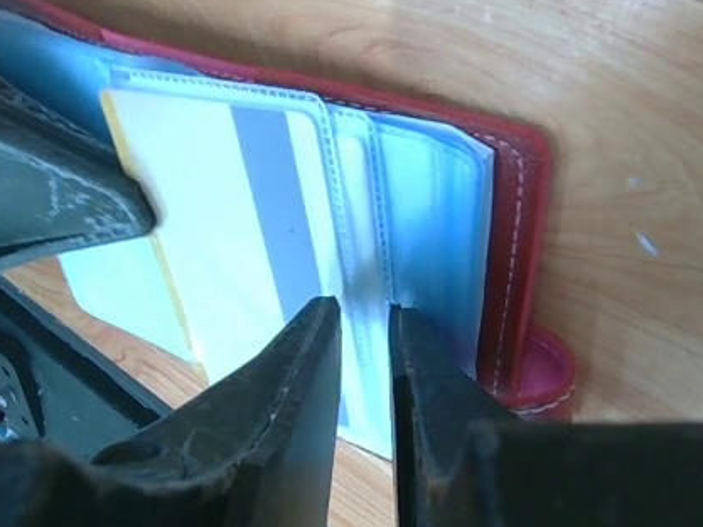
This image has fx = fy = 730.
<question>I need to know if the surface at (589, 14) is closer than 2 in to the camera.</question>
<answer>no</answer>
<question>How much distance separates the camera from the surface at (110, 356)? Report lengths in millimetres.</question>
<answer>about 289 mm</answer>
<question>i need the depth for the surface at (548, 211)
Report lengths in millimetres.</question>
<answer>about 122 mm</answer>
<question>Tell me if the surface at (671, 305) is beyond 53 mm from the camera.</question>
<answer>yes</answer>
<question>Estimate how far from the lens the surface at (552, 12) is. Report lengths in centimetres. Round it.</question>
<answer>about 10 cm</answer>
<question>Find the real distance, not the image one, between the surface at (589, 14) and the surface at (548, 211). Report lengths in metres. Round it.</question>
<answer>about 0.03 m</answer>
